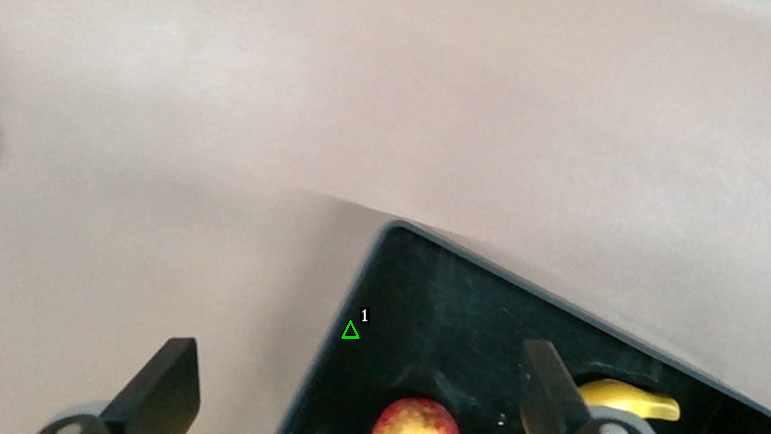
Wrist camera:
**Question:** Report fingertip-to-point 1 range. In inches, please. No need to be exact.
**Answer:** 12 inches

